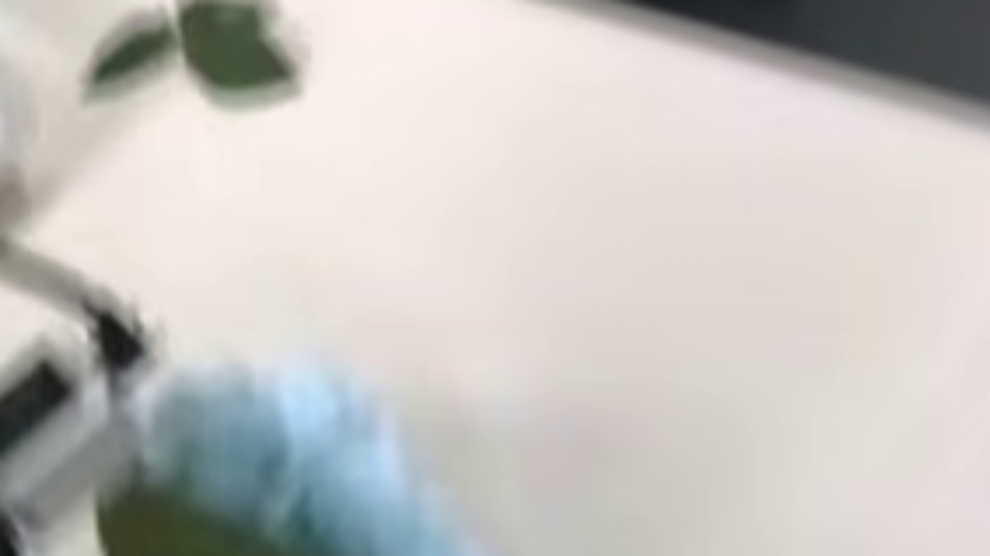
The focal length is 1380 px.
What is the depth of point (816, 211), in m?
0.515
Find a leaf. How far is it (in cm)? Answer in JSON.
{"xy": [229, 43], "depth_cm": 69.7}
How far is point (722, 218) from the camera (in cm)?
52.7
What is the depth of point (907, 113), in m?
0.532
